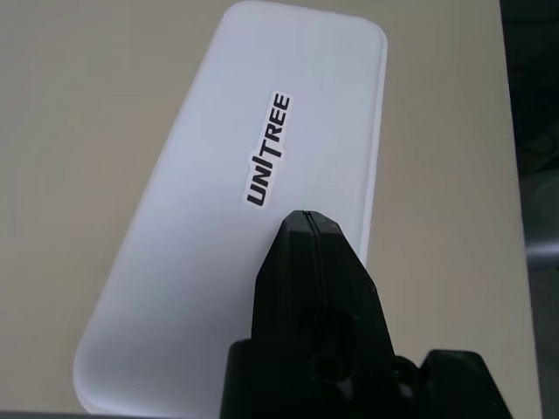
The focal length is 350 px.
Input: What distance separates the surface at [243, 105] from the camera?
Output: 15.5 centimeters
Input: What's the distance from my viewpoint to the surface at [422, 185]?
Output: 16.0 centimeters
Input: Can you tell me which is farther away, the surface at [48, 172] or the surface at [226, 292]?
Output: the surface at [48, 172]
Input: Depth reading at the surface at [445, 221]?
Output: 15.2 centimeters
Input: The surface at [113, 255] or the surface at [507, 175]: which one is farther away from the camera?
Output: the surface at [507, 175]
